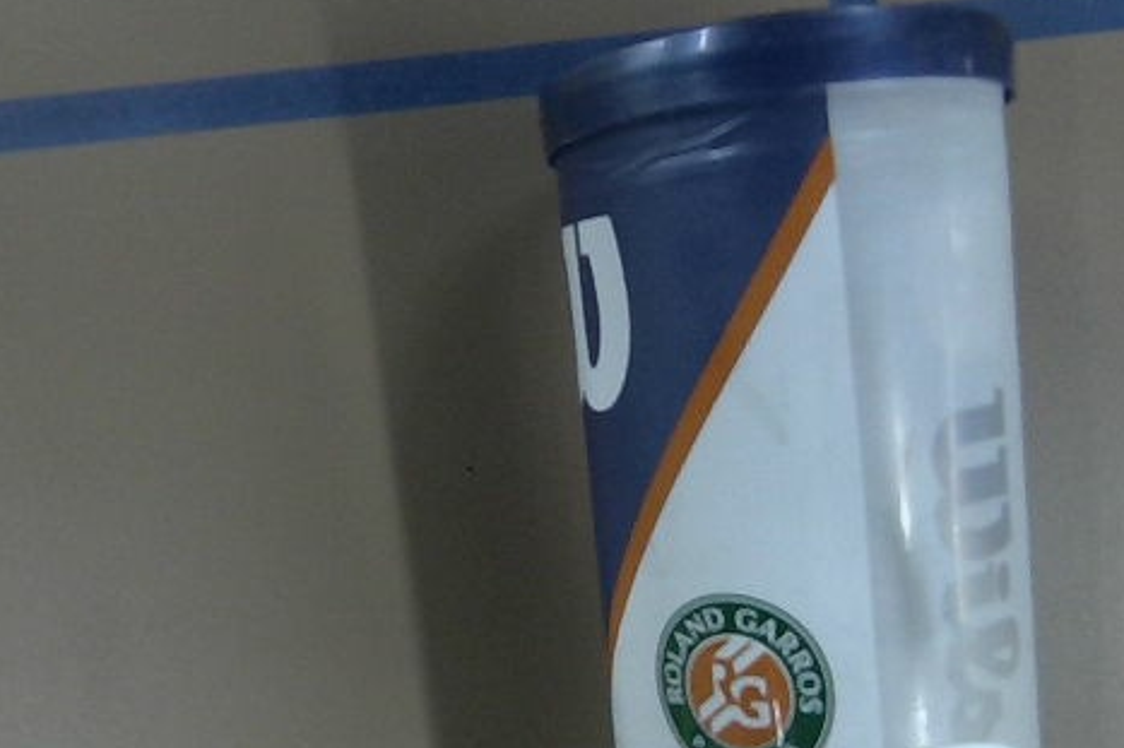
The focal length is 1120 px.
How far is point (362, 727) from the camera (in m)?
0.235
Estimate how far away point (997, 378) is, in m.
0.168
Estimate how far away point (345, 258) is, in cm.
22.4
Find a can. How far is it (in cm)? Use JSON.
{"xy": [785, 236], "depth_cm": 16.0}
